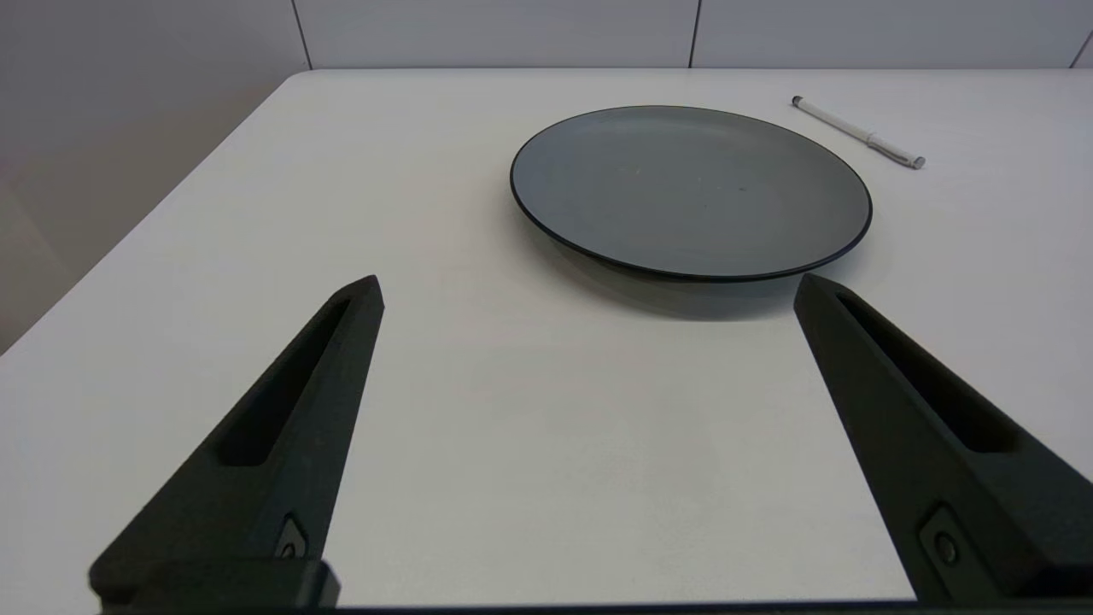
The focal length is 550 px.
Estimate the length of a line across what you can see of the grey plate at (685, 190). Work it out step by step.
Real span: about 22.0 cm
Edges: (512, 168), (870, 216)
Span in pixels = sqrt((870 - 512)^2 + (216 - 168)^2) = 361 px
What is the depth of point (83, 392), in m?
0.25
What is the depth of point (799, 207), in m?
0.35
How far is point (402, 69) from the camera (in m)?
0.58
